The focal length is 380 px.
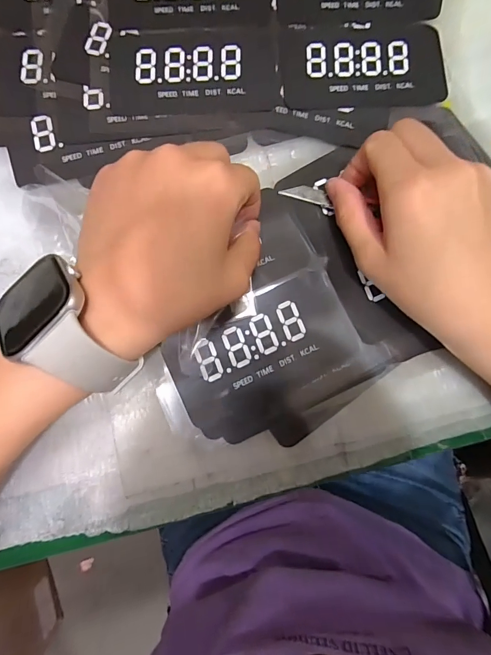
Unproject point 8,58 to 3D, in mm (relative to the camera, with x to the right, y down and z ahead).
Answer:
(-157, -177, 230)

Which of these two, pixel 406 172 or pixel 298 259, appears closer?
pixel 406 172

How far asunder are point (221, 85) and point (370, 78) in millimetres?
102

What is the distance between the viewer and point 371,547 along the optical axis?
0.359 meters

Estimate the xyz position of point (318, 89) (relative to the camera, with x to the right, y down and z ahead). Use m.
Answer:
(0.049, -0.162, 0.246)

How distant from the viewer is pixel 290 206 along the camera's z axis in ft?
0.797

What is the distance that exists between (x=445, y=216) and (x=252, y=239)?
9.6cm

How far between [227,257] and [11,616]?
3.161 ft

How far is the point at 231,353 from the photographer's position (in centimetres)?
23.5

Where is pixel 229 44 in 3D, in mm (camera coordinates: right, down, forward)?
(-11, -192, 241)

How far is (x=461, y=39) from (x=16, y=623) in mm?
1126

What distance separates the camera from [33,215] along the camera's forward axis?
225mm

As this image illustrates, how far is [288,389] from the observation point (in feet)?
0.773

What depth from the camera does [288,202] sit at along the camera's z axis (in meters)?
0.243

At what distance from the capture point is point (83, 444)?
0.739ft

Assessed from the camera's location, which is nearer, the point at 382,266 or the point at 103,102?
the point at 382,266

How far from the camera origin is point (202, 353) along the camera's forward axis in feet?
0.765

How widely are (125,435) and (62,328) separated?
4.24 inches

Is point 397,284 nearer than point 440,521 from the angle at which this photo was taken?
Yes

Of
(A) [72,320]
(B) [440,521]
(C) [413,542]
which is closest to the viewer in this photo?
(A) [72,320]

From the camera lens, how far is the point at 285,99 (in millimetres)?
244

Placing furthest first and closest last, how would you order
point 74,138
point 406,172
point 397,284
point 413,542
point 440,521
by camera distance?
point 440,521 > point 413,542 > point 74,138 > point 397,284 > point 406,172

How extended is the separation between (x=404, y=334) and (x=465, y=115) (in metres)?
0.158
